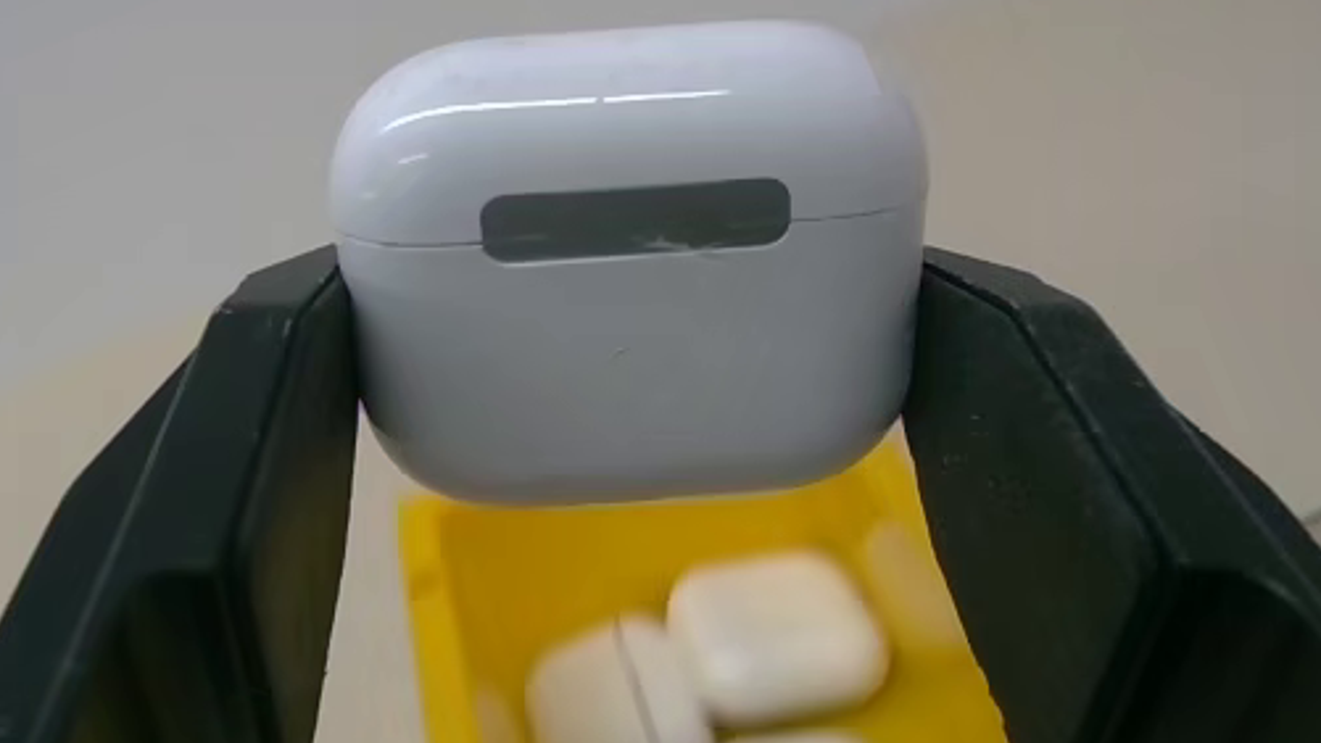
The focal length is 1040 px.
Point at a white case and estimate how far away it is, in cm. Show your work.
Location: (634, 248)
Edges: (350, 284), (918, 243)
Apparent size = sqrt((918 - 350)**2 + (284 - 243)**2) = 569 px
True size ~ 4.7 cm
Distance from the camera = focal length * true size / apparent size = 1040 * 4.7 / 569 = 8.6 cm
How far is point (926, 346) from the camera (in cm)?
8.9
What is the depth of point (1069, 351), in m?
0.071
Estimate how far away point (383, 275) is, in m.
0.086
